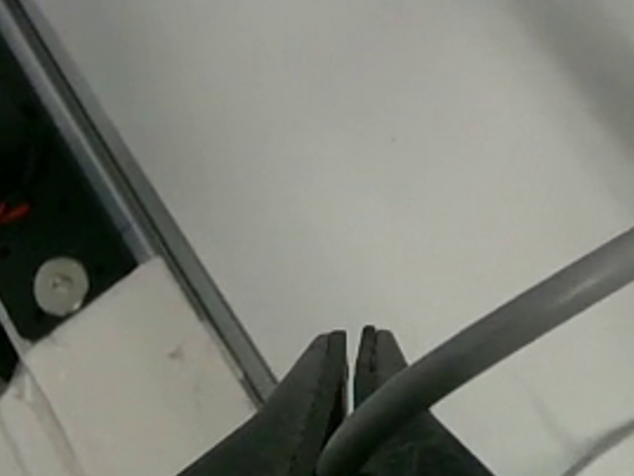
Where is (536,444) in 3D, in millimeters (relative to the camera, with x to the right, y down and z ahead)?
(95, 89, 396)

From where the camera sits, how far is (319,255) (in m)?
0.444

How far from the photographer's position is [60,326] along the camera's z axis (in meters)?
0.479

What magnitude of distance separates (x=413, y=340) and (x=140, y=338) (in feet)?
0.446

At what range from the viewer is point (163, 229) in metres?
0.480

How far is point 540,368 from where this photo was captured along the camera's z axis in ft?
1.315

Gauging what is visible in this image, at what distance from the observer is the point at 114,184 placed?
48.6 cm

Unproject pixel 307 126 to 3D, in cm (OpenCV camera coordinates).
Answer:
(-0.4, -5.5, 45.7)

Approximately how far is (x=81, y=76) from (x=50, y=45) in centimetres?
2.8

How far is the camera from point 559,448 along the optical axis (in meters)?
0.392

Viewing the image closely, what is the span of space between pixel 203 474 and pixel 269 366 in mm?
355

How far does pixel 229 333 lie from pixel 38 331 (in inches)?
3.96

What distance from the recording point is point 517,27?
43.0 cm

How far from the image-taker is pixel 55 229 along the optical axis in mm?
487

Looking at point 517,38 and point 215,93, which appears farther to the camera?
point 215,93

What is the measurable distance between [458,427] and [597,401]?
0.062 meters

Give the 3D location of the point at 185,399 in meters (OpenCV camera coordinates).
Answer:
(-0.062, 0.076, 0.449)

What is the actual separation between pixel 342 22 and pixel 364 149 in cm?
6.7

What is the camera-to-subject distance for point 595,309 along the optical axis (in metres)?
0.397
